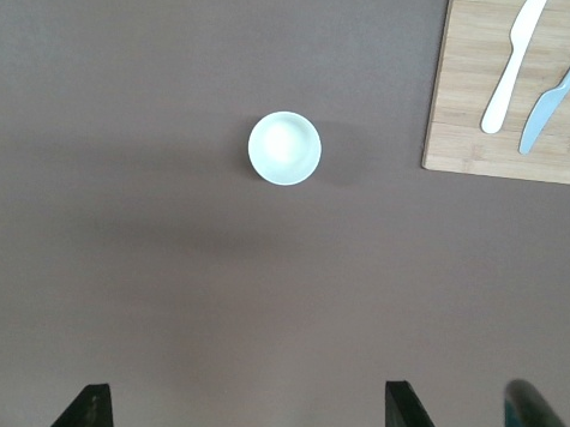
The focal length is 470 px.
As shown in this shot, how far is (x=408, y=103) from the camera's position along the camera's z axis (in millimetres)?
548

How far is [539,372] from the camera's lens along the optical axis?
624 millimetres

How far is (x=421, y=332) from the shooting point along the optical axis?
0.62 m

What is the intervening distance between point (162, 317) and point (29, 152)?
0.27 metres

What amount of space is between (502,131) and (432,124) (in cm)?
8.0

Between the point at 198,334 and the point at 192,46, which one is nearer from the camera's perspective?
the point at 192,46

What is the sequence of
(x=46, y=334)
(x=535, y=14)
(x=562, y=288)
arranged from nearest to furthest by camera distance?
(x=535, y=14) < (x=562, y=288) < (x=46, y=334)

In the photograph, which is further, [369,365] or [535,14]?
[369,365]

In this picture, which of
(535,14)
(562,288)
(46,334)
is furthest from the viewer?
(46,334)

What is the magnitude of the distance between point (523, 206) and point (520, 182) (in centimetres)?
3.1

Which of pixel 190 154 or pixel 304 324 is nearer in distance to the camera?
pixel 190 154

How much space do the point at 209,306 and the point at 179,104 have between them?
26.3 centimetres

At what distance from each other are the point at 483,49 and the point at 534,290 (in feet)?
1.01

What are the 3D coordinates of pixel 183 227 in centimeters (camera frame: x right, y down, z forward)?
(-13.1, 1.8, 59.3)

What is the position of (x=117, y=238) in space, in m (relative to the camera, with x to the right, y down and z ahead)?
(-0.219, 0.032, 0.599)

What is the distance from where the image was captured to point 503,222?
1.891 feet

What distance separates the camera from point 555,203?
56.8 cm

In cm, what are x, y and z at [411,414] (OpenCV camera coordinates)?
(3.4, 5.4, 12.4)

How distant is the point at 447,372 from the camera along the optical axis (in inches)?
24.76

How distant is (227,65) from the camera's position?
0.54m

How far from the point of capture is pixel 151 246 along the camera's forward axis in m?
0.60

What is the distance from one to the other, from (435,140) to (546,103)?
12.9 cm

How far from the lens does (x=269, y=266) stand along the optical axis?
0.60m
